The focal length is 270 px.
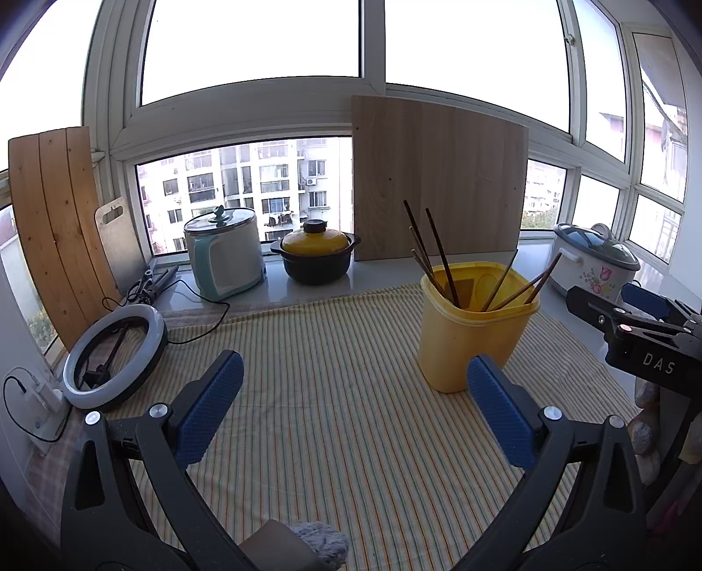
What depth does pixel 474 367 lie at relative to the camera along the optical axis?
0.327 ft

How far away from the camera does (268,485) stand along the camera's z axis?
215mm

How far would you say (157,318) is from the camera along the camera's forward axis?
375mm

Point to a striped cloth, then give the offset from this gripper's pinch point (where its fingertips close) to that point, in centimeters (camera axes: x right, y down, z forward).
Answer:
(342,417), offset (-1.0, 13.1, 16.9)

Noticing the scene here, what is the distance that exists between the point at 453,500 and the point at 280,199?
0.730 meters

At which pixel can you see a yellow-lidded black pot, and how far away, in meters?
(316, 255), 0.542 meters

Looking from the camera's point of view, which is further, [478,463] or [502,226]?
[502,226]

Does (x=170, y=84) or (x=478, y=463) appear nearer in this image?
(x=478, y=463)

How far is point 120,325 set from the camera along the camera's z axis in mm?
383

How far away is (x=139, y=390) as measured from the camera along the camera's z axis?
0.945 feet

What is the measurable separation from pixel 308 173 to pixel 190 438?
70.2cm

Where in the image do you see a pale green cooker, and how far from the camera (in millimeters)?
(224, 255), 480 millimeters

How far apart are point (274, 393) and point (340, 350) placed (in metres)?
0.122

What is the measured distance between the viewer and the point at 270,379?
1.142 feet

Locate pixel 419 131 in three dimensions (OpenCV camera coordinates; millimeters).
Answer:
(166, -366, 576)

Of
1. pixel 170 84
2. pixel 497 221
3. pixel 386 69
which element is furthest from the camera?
pixel 497 221

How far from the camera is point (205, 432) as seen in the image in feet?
0.229

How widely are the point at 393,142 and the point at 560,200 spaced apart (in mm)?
881

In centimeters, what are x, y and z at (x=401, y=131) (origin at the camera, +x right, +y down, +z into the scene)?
(11.9, -35.6, 57.1)

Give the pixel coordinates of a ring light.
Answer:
(114, 356)

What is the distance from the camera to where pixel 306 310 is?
0.493 meters

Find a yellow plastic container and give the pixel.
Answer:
(474,334)
